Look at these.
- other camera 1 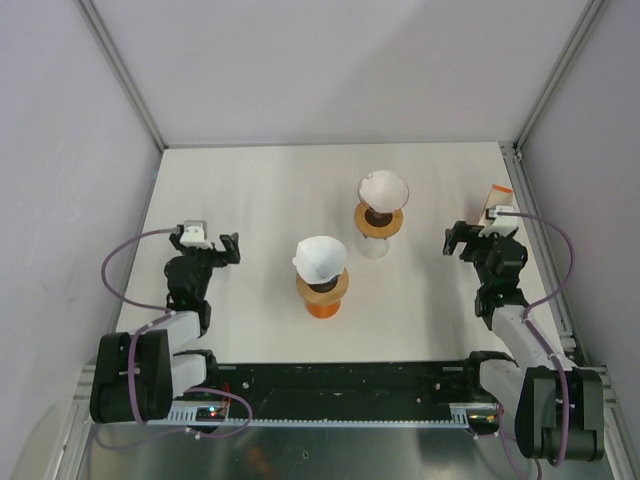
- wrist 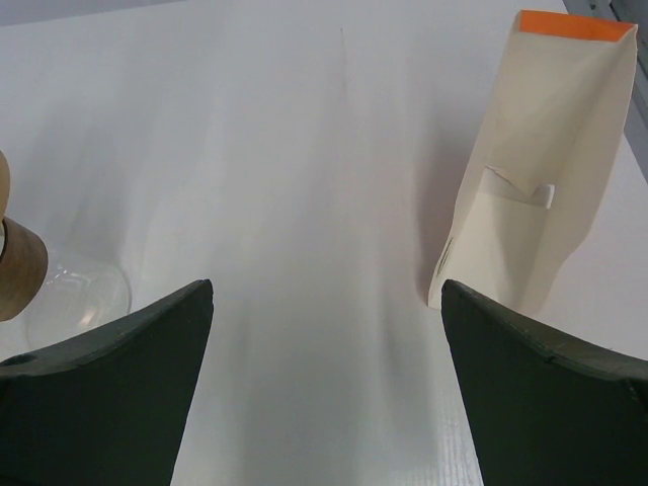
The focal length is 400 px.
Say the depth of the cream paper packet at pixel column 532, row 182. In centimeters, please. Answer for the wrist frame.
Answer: 28.9 centimeters
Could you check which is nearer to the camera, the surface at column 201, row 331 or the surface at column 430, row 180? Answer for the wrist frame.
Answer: The surface at column 201, row 331
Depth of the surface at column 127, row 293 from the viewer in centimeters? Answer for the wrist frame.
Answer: 30.1 centimeters
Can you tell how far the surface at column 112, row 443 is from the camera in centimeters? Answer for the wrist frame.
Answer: 8.2 centimeters
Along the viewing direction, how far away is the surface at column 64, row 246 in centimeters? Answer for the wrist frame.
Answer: 32.9 centimeters
